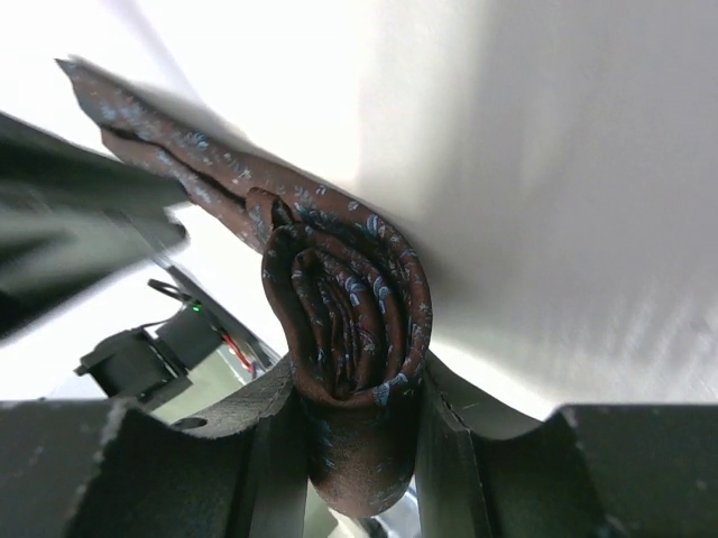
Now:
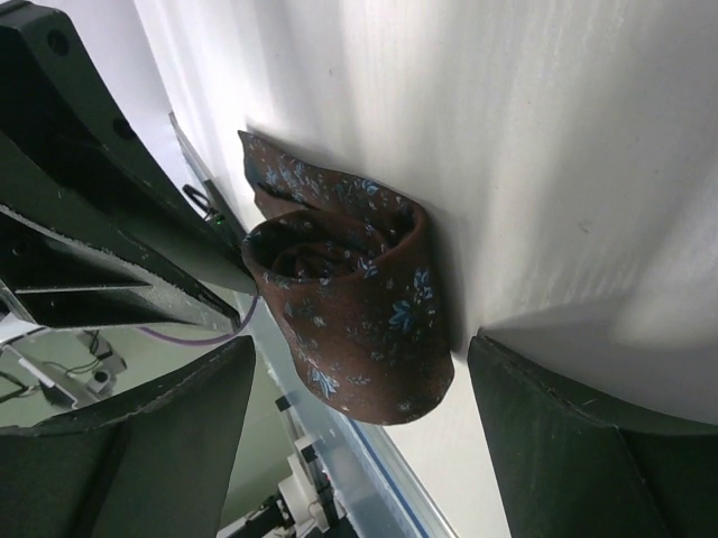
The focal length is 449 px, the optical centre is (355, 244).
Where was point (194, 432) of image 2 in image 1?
on the gripper
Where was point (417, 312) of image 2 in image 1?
moved
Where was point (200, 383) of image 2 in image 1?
on the gripper
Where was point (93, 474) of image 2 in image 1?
on the gripper
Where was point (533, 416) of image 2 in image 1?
on the gripper
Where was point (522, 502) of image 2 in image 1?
on the gripper
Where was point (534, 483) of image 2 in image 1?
on the gripper
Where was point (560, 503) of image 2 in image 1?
on the gripper
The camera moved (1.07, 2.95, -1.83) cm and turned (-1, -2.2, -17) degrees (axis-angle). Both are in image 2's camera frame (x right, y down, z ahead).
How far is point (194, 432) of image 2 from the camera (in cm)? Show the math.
Match in image 1: it moves with the camera, so can't triangulate
Estimated depth ≈ 9.5 cm
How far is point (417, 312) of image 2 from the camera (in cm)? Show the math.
Match in image 1: it moved, so can't triangulate
Estimated depth ≈ 14.0 cm
